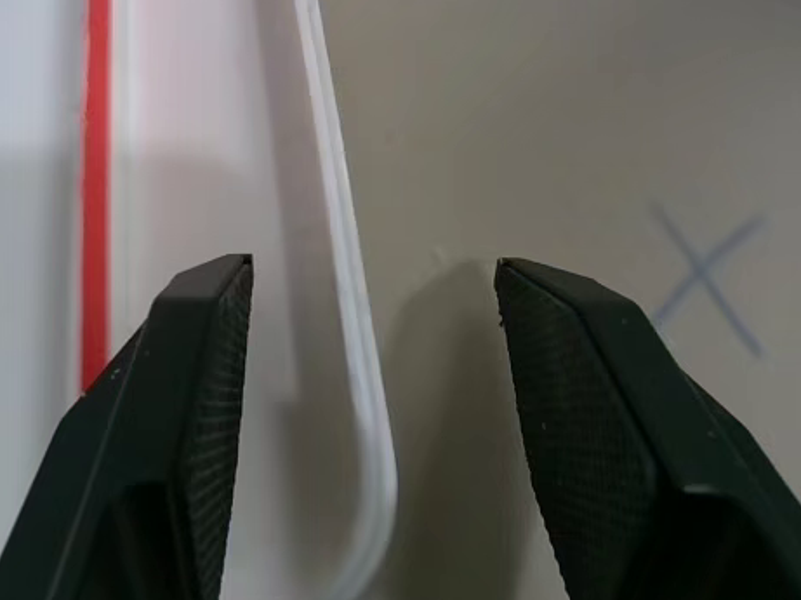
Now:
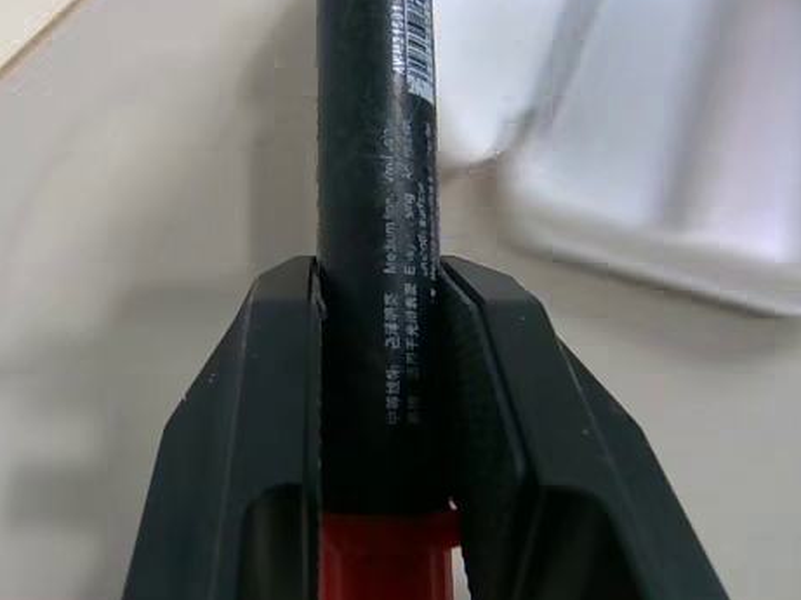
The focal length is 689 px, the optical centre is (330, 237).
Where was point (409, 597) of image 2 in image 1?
moved
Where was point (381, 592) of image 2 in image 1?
moved
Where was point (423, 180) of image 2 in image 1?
moved
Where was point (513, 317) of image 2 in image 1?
on the gripper
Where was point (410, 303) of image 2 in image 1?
moved
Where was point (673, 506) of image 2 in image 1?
on the gripper
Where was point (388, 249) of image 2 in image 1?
moved
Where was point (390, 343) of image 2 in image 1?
moved
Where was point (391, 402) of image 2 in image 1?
moved
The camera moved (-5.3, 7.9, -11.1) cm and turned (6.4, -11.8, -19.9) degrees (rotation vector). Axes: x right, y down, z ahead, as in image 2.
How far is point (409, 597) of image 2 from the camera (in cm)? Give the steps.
Same point in image 1: it moved, so can't triangulate
Depth ≈ 7.9 cm
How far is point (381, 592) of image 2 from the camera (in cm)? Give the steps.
Same point in image 1: it moved, so can't triangulate
Depth ≈ 7.8 cm
